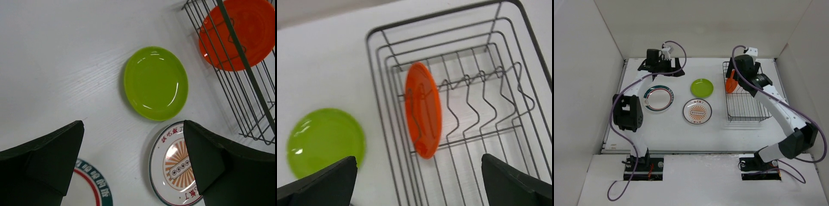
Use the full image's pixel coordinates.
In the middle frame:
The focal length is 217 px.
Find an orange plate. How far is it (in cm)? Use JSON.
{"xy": [423, 110], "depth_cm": 32.1}
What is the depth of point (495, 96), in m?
0.423
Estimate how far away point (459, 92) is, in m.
0.427
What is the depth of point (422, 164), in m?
0.403
